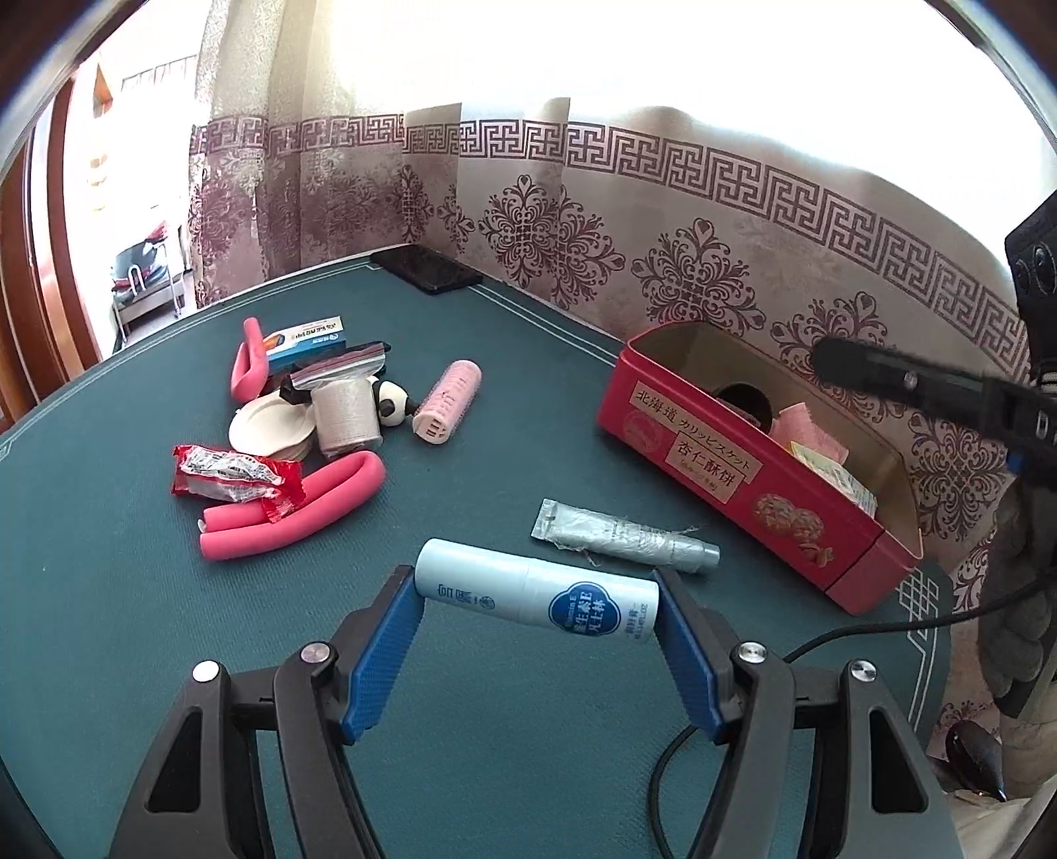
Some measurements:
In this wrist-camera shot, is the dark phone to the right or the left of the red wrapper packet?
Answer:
right
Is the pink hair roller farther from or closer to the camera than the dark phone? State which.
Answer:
closer
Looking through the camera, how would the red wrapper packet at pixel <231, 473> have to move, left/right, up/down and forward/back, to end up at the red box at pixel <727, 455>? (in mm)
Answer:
281 to the right, 10 up and 44 forward
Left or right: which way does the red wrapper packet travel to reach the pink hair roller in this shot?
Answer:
right
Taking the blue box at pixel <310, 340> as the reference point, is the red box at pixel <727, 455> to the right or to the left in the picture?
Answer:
right
